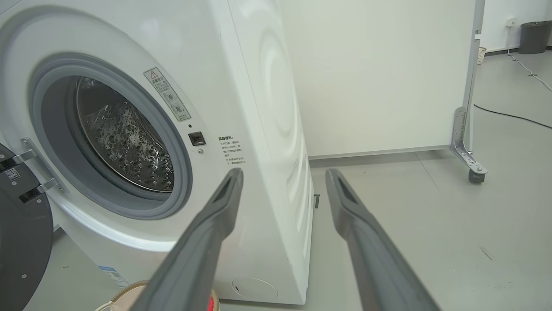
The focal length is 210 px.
Compared with the surface at 148,96, is the surface at 399,116 closer to the camera? Write 1 for yes and 0 for no.
0
Please determine whether the white castored partition at 379,77 is closer to the camera than the surface at 128,295. Write 1 for yes and 0 for no.
0
Based on this photo, what's the distance between the surface at 128,295 and the white castored partition at 379,77? I need it in centimetres.
95cm
Is the surface at 445,249 more distant from the camera than 30cm? Write 1 for yes and 0 for no.
1
Between the surface at 381,180 and the surface at 399,116, what's the distance? I need it in centimetres.
25cm
How far from the surface at 78,168 is the surface at 182,17? I need it in centimetres.
41cm
In the actual world, the surface at 445,249 is how far from the surface at 148,96? I need it in centimetres.
74cm
Estimate depth: the surface at 381,180. I need it in centimetres.
83cm
